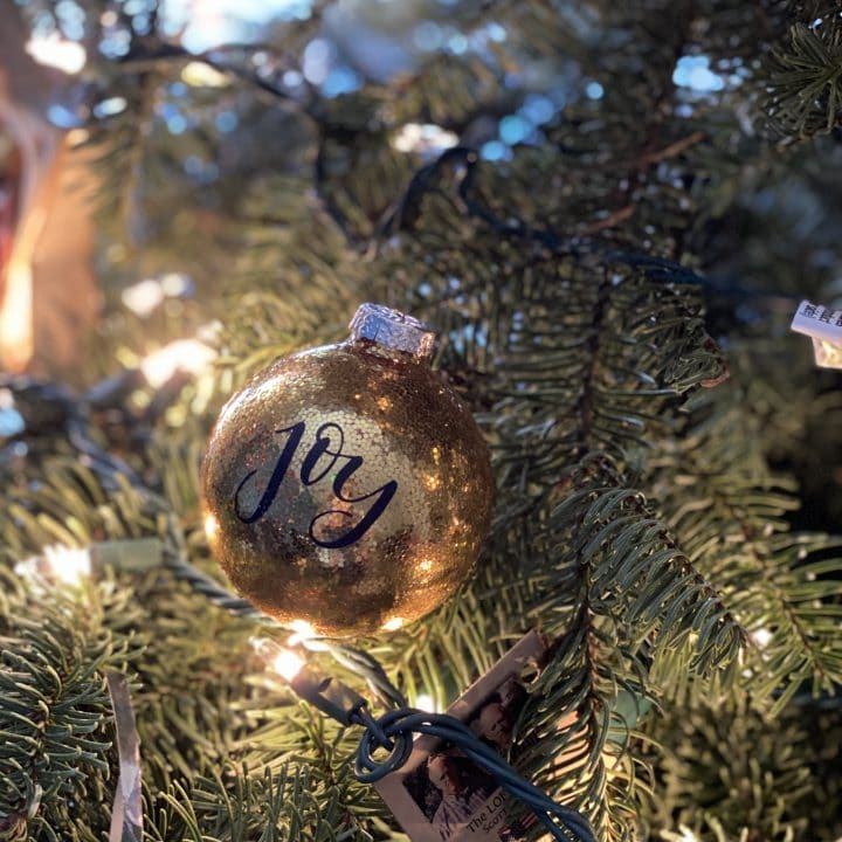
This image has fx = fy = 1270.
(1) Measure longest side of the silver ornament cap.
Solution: ~0.9 inches
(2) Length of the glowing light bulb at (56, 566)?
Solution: ~1.0 inches
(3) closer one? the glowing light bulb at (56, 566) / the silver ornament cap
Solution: the silver ornament cap
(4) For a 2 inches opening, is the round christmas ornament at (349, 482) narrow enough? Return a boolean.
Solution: false
